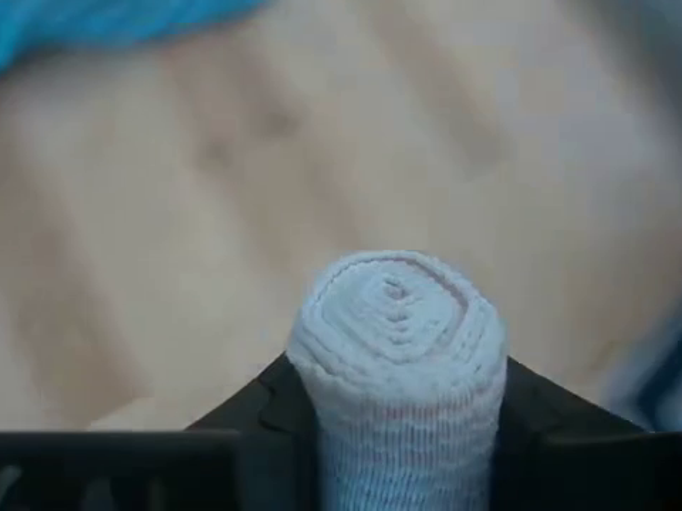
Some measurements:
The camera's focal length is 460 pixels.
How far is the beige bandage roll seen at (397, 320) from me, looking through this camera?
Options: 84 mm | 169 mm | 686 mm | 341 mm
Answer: 84 mm
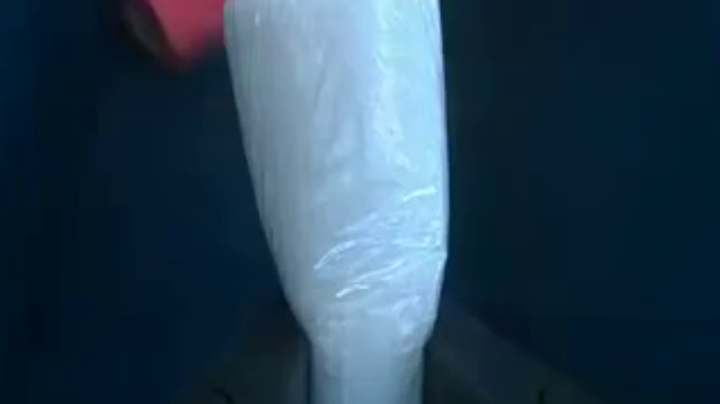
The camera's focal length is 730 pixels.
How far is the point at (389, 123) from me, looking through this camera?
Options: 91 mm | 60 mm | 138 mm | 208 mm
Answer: 91 mm
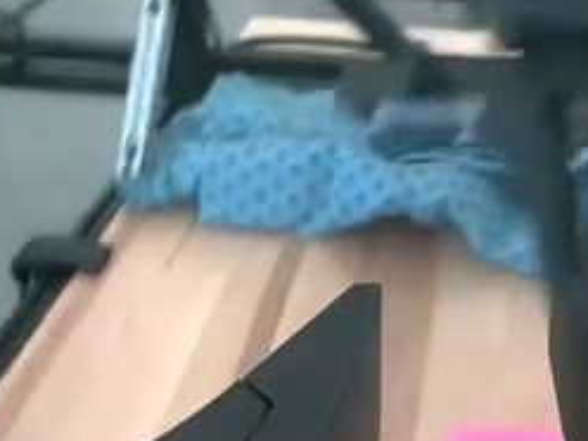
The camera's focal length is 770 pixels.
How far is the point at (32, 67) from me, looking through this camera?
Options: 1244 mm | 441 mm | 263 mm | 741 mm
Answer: 741 mm
